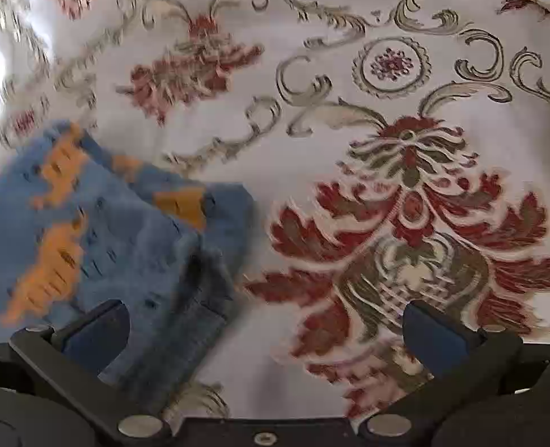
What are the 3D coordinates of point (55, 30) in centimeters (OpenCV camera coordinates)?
(-30.1, -26.1, 48.2)

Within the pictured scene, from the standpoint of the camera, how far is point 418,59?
0.31m

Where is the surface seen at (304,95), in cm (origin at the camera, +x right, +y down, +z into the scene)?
(2.3, -10.1, 32.3)

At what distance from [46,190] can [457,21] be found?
0.37 meters

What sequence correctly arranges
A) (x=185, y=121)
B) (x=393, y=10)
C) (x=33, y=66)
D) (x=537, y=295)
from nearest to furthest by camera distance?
(x=537, y=295) → (x=185, y=121) → (x=393, y=10) → (x=33, y=66)

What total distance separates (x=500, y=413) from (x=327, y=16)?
43.9cm

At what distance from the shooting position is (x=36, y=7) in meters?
0.49

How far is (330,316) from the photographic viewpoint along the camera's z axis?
0.19m

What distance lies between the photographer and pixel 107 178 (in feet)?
0.84

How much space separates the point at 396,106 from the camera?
0.28m

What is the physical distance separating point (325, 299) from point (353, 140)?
0.11 meters

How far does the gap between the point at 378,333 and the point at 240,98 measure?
0.23 metres

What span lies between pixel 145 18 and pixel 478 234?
1.515 feet

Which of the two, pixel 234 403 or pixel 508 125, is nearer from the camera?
pixel 234 403

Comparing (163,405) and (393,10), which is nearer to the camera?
(163,405)

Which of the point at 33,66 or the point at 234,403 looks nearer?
the point at 234,403

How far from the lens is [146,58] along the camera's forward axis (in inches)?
17.88

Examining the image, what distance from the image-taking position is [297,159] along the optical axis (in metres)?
0.26

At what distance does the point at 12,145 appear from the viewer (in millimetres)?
389

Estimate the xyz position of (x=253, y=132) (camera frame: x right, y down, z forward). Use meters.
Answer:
(-0.016, -0.068, 0.311)

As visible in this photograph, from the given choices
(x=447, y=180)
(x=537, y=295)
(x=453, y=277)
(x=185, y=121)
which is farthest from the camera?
(x=185, y=121)

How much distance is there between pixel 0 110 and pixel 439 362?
1.707 ft

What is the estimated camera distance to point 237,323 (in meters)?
0.20
